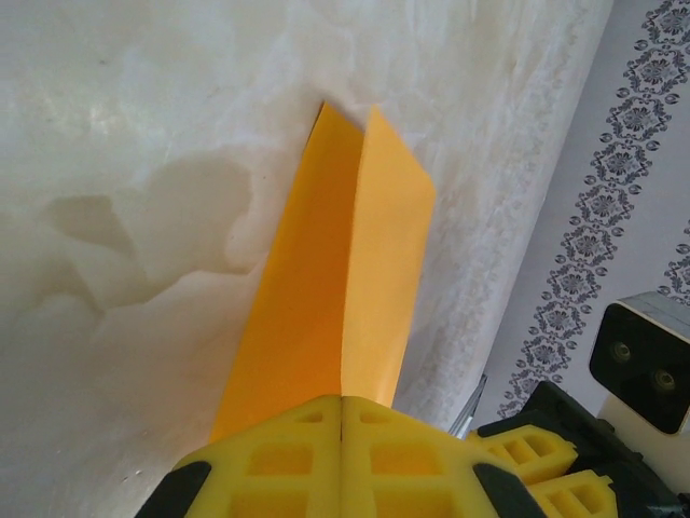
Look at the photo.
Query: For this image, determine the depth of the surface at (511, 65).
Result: It's roughly 8.9 inches from the lens.
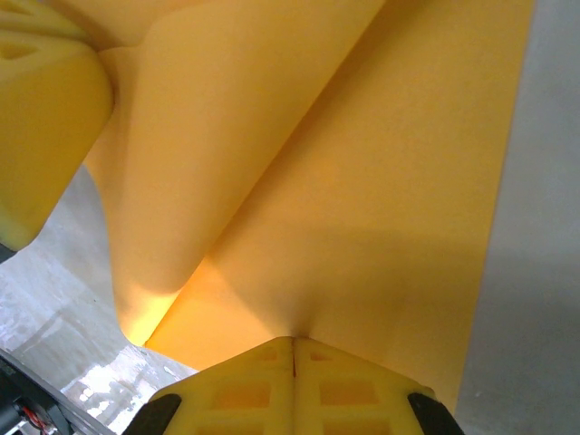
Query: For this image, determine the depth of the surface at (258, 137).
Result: It's roughly 2.5 inches from the lens.
